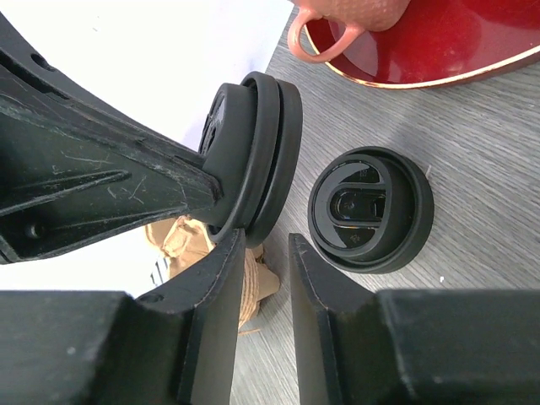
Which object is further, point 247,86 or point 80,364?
point 247,86

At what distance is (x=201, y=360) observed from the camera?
0.061 meters

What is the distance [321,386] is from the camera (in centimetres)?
6.9

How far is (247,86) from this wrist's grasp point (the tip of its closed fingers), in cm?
7.4

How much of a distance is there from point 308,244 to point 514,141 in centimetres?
13.8

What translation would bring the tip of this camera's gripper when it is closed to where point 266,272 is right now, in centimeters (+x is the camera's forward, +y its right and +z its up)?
(15.8, -0.2, -4.7)

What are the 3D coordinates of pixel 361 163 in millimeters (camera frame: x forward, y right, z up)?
(224, 61, 26)

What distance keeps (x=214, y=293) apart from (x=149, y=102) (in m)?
0.400

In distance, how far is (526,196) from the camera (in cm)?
17.0

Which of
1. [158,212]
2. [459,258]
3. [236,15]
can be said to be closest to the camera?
[158,212]

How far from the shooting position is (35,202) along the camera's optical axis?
0.120m

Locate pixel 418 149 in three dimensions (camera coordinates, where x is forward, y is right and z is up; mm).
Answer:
(222, 99, 35)

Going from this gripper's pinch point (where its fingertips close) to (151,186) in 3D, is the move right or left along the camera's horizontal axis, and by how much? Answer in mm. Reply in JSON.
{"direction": "left", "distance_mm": 45}

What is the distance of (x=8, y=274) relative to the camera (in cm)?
47.6

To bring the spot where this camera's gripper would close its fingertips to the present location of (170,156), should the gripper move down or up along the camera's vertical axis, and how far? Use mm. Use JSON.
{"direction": "up", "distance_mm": 36}

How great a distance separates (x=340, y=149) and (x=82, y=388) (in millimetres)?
266

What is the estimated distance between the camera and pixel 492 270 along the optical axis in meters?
0.178

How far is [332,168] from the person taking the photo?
24.6 cm

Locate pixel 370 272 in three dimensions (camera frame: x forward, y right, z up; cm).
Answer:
(21.8, 6.6, -4.6)

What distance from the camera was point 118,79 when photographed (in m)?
0.390

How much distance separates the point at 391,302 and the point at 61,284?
61.5 centimetres

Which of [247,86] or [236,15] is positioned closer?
[247,86]

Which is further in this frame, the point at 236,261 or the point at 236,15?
the point at 236,15

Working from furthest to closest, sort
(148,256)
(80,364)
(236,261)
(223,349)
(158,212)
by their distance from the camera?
(148,256)
(158,212)
(236,261)
(223,349)
(80,364)

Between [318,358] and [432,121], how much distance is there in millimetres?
201

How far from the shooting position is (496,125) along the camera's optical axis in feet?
0.608

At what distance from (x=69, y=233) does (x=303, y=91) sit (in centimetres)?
25.4
